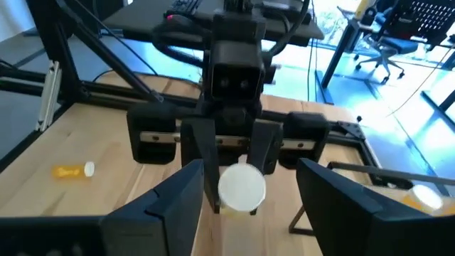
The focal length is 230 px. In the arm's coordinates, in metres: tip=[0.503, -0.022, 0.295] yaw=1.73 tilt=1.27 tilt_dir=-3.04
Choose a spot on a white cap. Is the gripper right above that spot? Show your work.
White cap: pixel (242, 180)
Going straight down, the gripper lands at: (240, 211)
Error right in the picture ≈ 0.002 m
Error up in the picture ≈ 0.017 m
Picture right, in the arm's axes = (cos(yaw), sin(yaw)) = (cos(1.73), sin(1.73)) = (-0.159, 0.987)
Picture up, in the arm's axes = (-sin(yaw), cos(yaw)) = (-0.987, -0.159)
Move = error right × picture right + error up × picture up = 0.002 × (-0.159, 0.987) + 0.017 × (-0.987, -0.159) = (-0.017, -0.001) m
Goal = tip + move = (0.503, -0.022) + (-0.017, -0.001) = (0.486, -0.023) m
Length of the move = √((-0.017)² + (-0.001)²) = 0.017 m
Lined up (within 0.02 m)? 0.017 < 0.02, so yes
